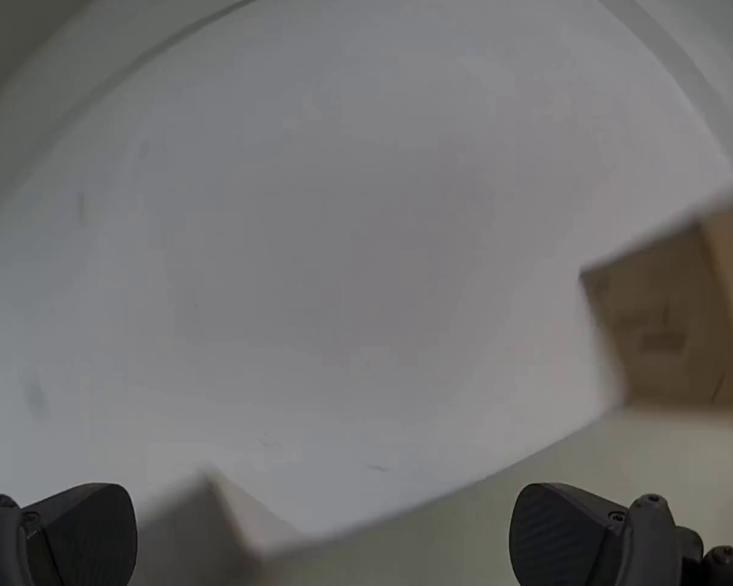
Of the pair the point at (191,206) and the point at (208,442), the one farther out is the point at (191,206).
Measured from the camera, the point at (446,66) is 129.0 centimeters away.
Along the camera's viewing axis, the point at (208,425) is 112.7 centimeters out.
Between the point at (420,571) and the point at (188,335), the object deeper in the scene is the point at (188,335).
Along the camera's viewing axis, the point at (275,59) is 141.5 centimeters out.
